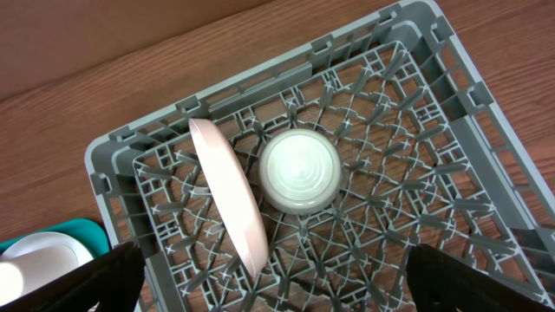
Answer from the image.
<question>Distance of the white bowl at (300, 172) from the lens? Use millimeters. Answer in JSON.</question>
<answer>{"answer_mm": 335}</answer>
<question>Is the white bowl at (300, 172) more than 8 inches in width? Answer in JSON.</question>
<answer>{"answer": false}</answer>
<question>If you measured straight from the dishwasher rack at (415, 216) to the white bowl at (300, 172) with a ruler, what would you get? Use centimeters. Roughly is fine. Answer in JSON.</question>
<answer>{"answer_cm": 19}</answer>
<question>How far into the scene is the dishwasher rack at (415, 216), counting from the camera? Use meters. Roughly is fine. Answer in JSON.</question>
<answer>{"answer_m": 0.40}</answer>
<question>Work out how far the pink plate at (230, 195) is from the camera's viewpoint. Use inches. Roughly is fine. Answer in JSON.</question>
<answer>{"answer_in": 9}</answer>
